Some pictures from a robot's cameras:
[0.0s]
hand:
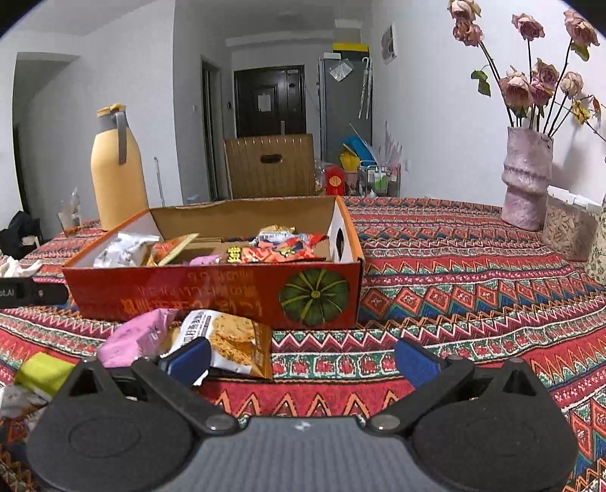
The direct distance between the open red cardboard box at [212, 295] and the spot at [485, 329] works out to 10 inches.
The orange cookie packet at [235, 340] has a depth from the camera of 8 inches.
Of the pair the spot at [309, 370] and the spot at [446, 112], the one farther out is the spot at [446, 112].
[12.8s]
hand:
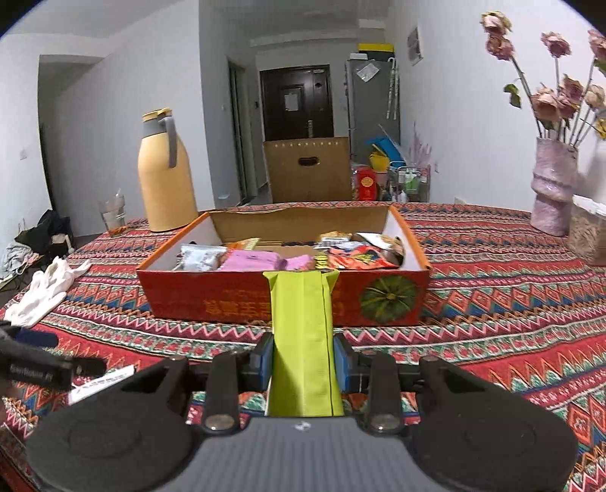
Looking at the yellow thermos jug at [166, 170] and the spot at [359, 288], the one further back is the yellow thermos jug at [166, 170].
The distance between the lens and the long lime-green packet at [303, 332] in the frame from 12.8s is 5 inches.
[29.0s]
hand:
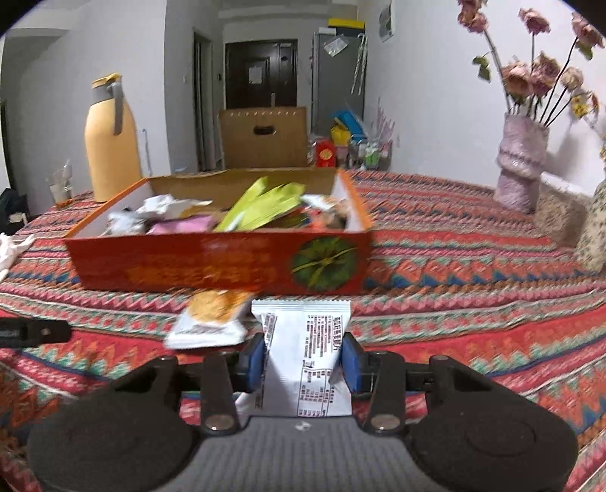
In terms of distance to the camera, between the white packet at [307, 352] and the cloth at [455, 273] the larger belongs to the cloth.
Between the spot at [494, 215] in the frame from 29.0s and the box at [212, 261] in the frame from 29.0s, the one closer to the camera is the box at [212, 261] in the frame from 29.0s.
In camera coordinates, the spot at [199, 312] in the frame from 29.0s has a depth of 9 inches.
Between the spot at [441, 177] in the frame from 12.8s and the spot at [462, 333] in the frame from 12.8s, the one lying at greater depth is the spot at [441, 177] in the frame from 12.8s.
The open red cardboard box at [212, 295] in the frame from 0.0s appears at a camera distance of 9 inches.
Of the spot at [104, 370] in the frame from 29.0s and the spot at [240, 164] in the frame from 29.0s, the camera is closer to the spot at [104, 370] in the frame from 29.0s.
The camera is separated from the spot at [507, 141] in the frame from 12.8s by 32 inches.
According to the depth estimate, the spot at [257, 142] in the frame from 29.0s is 43 inches from the camera.
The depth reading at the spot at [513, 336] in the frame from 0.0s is 9 inches.
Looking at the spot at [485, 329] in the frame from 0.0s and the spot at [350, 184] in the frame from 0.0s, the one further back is the spot at [350, 184] in the frame from 0.0s.
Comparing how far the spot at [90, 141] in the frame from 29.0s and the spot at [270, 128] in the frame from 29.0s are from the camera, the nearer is the spot at [90, 141] in the frame from 29.0s.
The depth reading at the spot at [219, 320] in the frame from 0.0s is 9 inches.
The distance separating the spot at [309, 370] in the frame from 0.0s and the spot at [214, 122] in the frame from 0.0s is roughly 164 inches.
